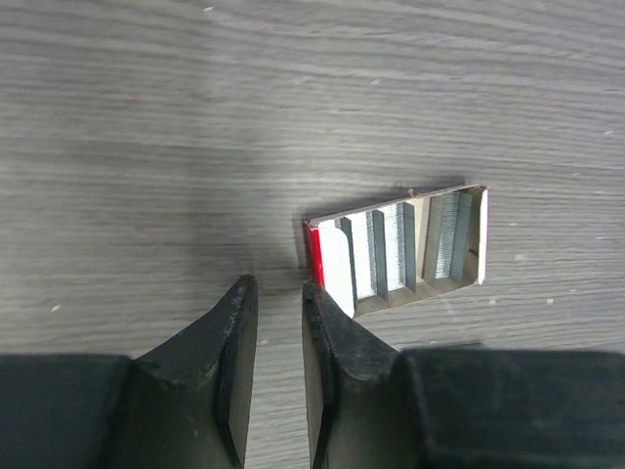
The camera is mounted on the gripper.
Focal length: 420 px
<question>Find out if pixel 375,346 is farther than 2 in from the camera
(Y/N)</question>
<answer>Y</answer>
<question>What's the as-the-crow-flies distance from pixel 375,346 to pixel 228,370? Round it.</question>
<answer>3 cm</answer>
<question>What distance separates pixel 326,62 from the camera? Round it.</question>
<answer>14 cm</answer>
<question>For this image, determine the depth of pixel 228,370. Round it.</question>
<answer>7 cm</answer>
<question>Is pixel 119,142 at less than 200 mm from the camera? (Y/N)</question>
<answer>Y</answer>
